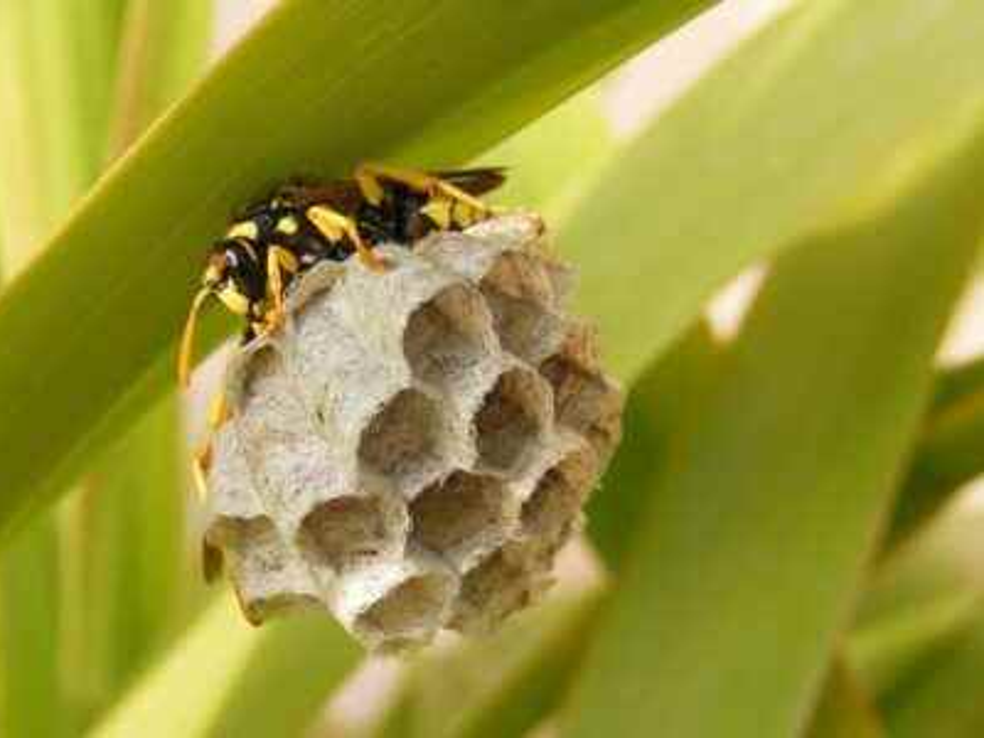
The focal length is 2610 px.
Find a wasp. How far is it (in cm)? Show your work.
Location: (318, 239)
Edges: (180, 377), (500, 170)
Span in the image = √((500 - 180)² + (377 - 170)²) = 381 px
Real span ≈ 2.0 cm
Distance = focal length × real span / span in the image = 2610 × 2.0 / 381 = 13.7 cm
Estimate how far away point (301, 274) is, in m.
0.14
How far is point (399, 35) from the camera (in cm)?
12.8
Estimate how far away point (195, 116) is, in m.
0.13
